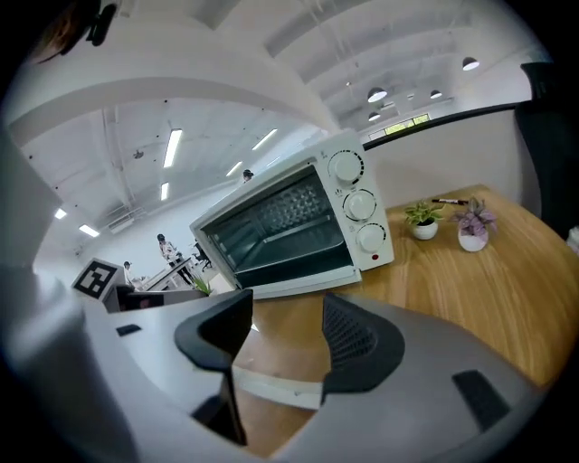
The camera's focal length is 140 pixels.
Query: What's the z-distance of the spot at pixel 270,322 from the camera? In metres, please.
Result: 0.256 m
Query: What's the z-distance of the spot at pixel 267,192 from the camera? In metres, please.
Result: 0.263 m
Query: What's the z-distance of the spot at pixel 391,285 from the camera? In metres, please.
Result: 0.201 m
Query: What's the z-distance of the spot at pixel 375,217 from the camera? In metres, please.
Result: 0.200 m
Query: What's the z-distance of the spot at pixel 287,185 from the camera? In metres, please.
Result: 0.275 m
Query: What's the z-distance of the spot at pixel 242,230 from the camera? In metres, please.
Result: 0.468 m
